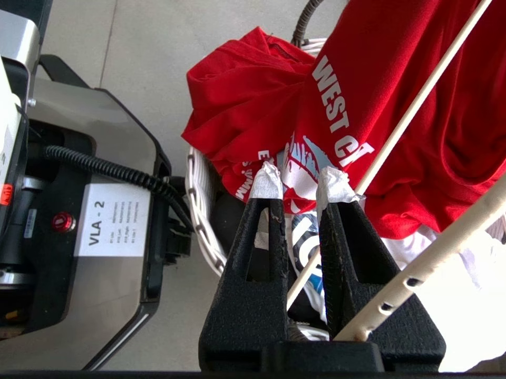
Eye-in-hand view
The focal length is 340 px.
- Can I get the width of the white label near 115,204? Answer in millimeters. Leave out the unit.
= 97
